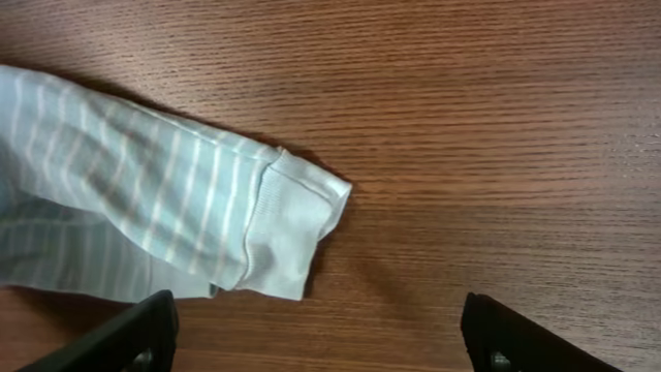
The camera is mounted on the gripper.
- The gripper must shift which way to line up with the pale-blue garment seen at [155, 205], left or right?
- left
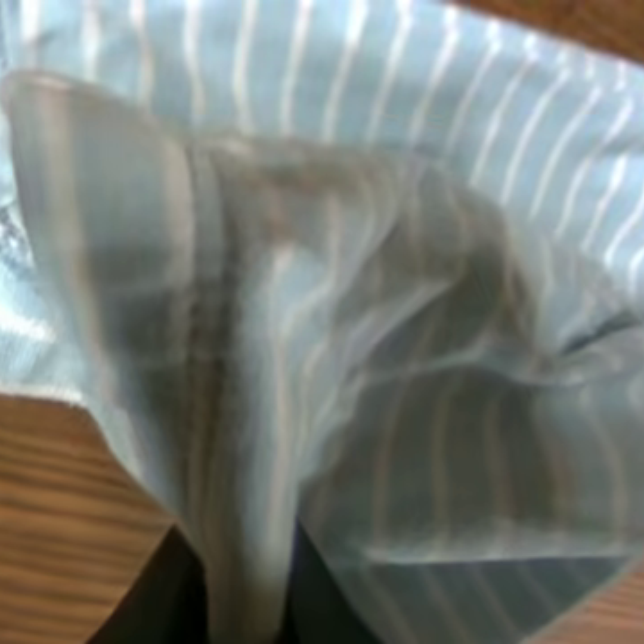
- The gripper must shift which way to line up with the striped cloth seen at [390, 253], left or right?
- right
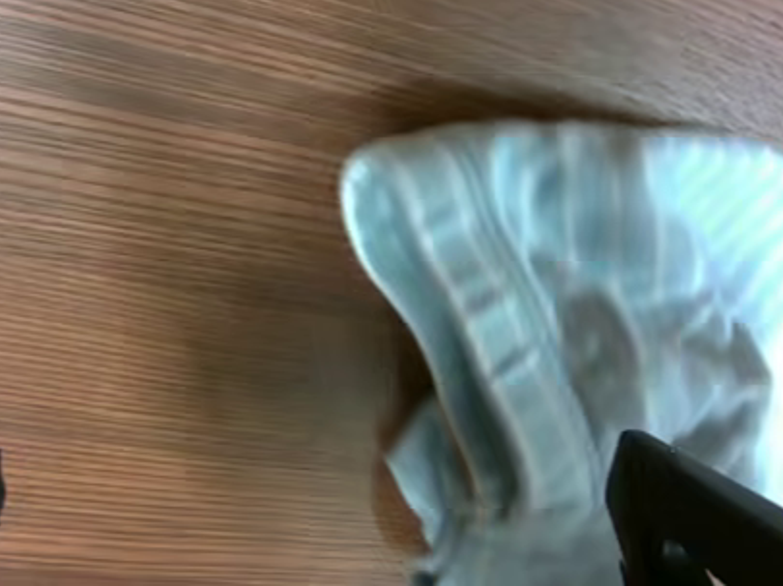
- The gripper must shift which way to line up with the striped cloth seen at [633, 279], left or right?
- right
